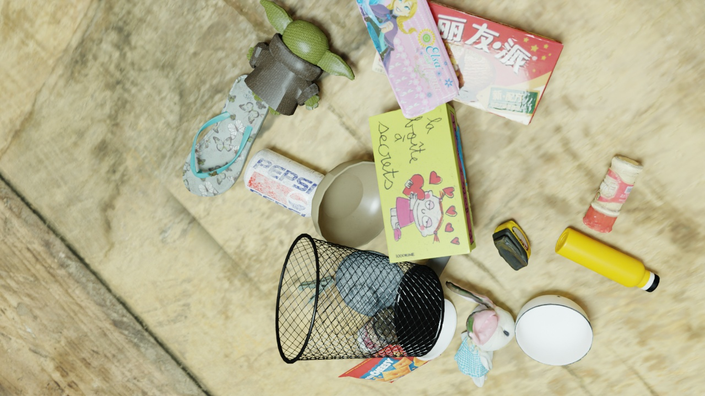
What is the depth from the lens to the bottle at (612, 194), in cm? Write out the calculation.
Edges: (629, 158), (593, 230)
Actual size across the view ≈ 11.4 cm
Size in the image = √((629 - 593)² + (230 - 158)²) = 80 px
Focal length ≈ 510 px
Distance from the camera = focal length × actual size / size in the image = 510 × 11.4 / 80 = 72.7 cm
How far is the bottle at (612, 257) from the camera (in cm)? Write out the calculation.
Edges: (558, 238), (657, 286)
Actual size across the view ≈ 16.4 cm
Size in the image = √((657 - 558)² + (286 - 238)²) = 110 px
Distance from the camera = focal length × actual size / size in the image = 510 × 16.4 / 110 = 76.0 cm
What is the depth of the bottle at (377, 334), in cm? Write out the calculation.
Edges: (356, 341), (394, 322)
Actual size across the view ≈ 7.6 cm
Size in the image = √((394 - 356)² + (341 - 322)²) = 42 px
Distance from the camera = focal length × actual size / size in the image = 510 × 7.6 / 42 = 92.3 cm
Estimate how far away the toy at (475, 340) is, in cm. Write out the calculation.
Edges: (467, 290), (479, 387)
Actual size across the view ≈ 16.2 cm
Size in the image = √((479 - 467)² + (387 - 290)²) = 98 px
Distance from the camera = focal length × actual size / size in the image = 510 × 16.2 / 98 = 84.3 cm
